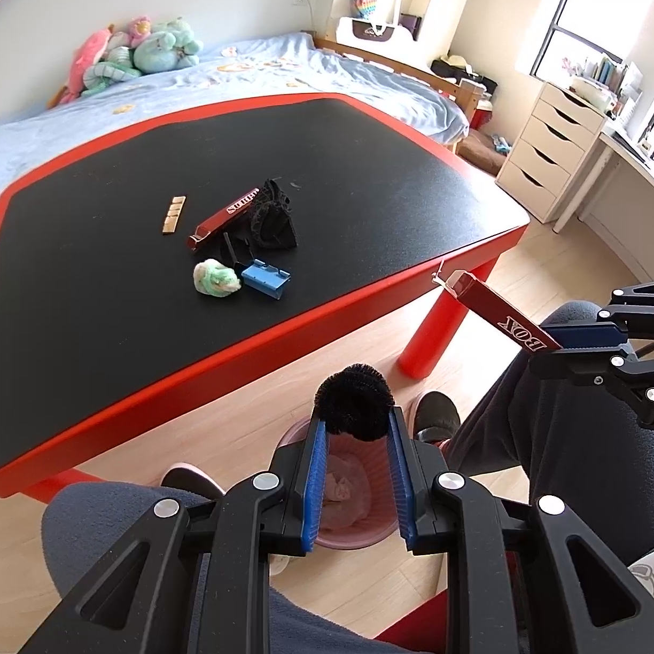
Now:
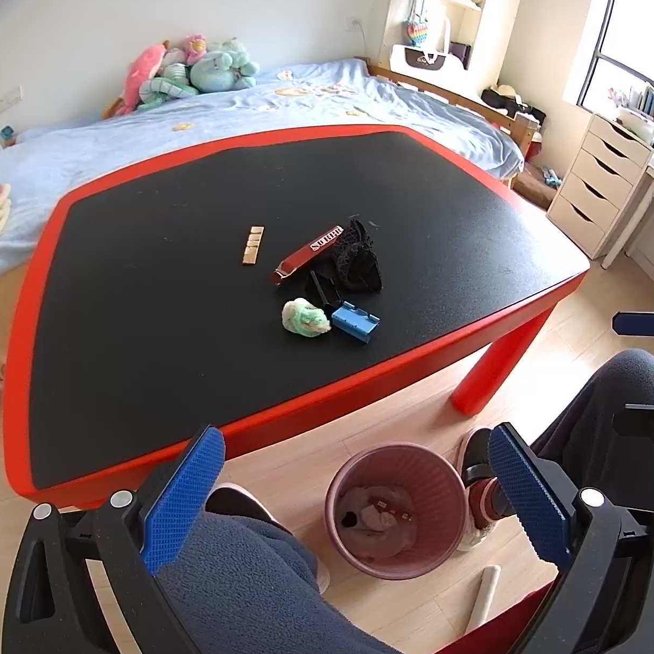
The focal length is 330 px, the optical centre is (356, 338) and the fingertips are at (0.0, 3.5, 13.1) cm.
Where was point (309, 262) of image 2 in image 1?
[224, 224]
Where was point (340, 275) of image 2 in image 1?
[253, 235]
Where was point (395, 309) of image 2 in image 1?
[312, 265]
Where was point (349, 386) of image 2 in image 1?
[260, 342]
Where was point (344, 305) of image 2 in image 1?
[255, 263]
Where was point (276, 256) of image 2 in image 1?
[194, 223]
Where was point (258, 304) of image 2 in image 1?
[177, 270]
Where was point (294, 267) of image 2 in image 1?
[209, 231]
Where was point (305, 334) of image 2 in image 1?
[215, 294]
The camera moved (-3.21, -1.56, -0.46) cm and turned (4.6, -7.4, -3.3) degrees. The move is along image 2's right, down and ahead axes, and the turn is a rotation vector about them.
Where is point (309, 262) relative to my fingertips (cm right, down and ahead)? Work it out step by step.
Same point in image 1: (224, 224)
Lens distortion: too large to triangulate
Depth by eye ≈ 28.5 cm
Right of the camera ≈ -4.2 cm
Down from the camera ≈ -6.8 cm
Offset = (right, down, depth) - fingertips = (-4.2, -6.8, 28.5) - (0.0, 3.5, 13.1) = (-4.2, -10.3, 15.4) cm
Would the fingertips close on that exact spot? no
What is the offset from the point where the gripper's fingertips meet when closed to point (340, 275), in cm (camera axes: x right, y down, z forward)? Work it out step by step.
Same point in image 1: (253, 235)
Lens distortion: too large to triangulate
Depth by eye ≈ 27.2 cm
Right of the camera = (x - centre x) · depth / focal length = (340 - 356) · 27.2 / 330 = -1.3 cm
Down from the camera = (y - centre y) · depth / focal length = (275 - 338) · 27.2 / 330 = -5.2 cm
Offset = (right, down, depth) - fingertips = (-1.3, -5.2, 27.2) - (0.0, 3.5, 13.1) = (-1.3, -8.7, 14.1) cm
Would the fingertips close on that exact spot? no
